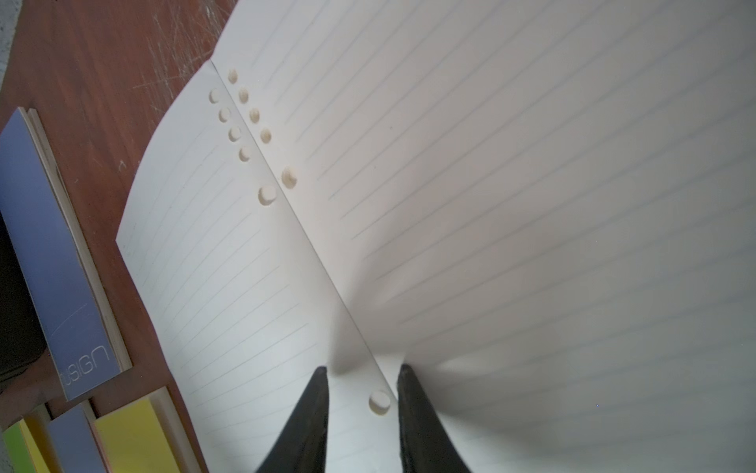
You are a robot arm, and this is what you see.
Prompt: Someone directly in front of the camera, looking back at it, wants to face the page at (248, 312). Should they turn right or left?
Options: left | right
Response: right

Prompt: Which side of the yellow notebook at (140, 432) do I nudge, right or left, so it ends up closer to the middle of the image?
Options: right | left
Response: left

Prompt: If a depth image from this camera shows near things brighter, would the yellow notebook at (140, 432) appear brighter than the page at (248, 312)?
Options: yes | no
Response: no

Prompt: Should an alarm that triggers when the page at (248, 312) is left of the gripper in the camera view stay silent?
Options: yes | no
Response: no

